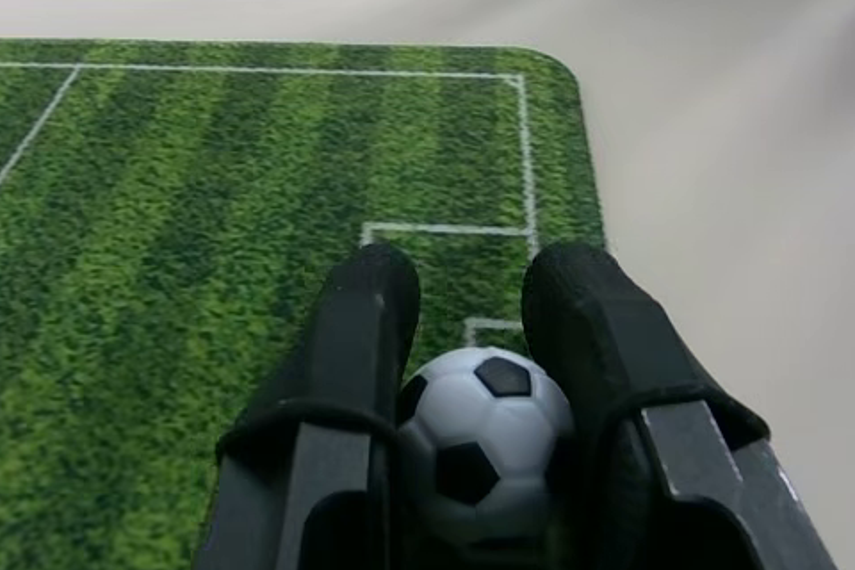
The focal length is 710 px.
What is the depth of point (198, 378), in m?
0.11
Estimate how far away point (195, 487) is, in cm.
9.7
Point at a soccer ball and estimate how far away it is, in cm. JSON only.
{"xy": [483, 415], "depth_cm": 7.5}
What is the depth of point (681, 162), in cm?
14.3
